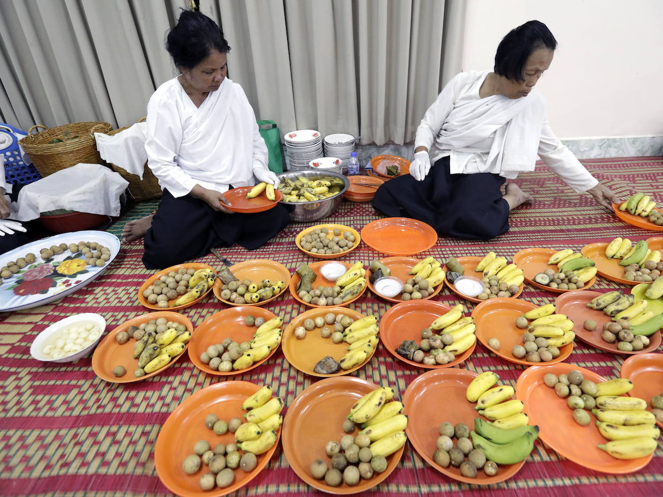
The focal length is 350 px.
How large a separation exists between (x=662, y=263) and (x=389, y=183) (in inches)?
78.4

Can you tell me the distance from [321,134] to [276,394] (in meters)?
3.16

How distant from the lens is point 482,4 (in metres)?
3.71

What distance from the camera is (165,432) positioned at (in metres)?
1.48

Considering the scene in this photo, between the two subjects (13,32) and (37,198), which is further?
(13,32)

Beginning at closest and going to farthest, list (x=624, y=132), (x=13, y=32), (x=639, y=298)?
(x=639, y=298), (x=13, y=32), (x=624, y=132)

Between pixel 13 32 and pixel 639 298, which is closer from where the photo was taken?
pixel 639 298

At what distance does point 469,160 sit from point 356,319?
180cm

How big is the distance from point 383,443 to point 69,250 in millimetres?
2848

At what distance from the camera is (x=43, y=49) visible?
3723 millimetres

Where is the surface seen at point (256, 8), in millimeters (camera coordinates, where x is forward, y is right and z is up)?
(3539, -760, 2419)

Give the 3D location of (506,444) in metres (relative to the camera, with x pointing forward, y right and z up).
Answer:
(1.38, 0.67, -0.75)

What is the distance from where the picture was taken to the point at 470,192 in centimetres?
289

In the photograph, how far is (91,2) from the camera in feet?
11.2

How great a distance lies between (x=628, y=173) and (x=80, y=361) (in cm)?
525

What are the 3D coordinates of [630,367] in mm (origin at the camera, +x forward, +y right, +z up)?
(1727, 1408, -563)

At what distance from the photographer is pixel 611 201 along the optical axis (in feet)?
10.4

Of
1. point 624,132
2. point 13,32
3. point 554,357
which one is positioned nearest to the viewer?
point 554,357

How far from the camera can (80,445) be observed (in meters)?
1.54

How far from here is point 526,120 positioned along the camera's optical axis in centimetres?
276

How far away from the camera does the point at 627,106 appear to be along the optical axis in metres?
4.20

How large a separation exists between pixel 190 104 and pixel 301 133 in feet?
5.28

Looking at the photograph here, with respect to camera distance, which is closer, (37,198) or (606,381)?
(606,381)
